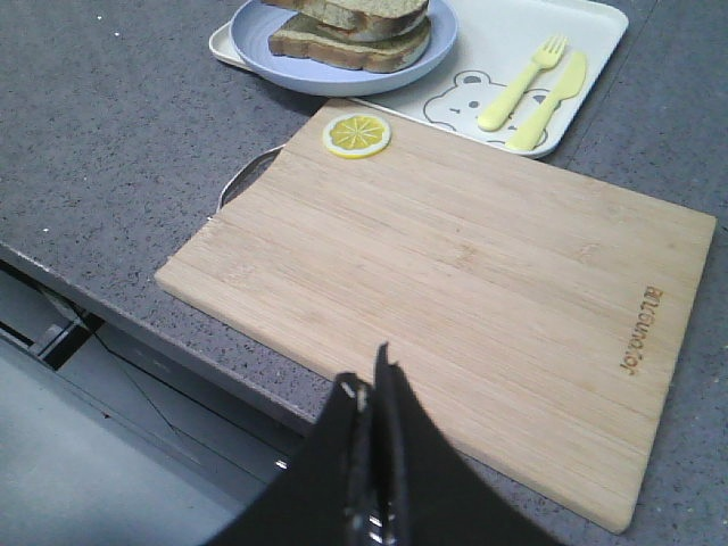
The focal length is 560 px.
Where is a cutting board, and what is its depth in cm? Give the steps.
Location: (456, 274)
Edges: (271, 165), (670, 378)
Span in pixels = √((670 - 271)² + (378 - 165)²) = 452 px
Actual span ≈ 32.1 cm
Distance = focal length · actual span / span in pixels = 560 · 32.1 / 452 = 39.8 cm
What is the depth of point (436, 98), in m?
0.53
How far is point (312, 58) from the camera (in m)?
0.55
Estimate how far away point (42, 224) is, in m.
0.46
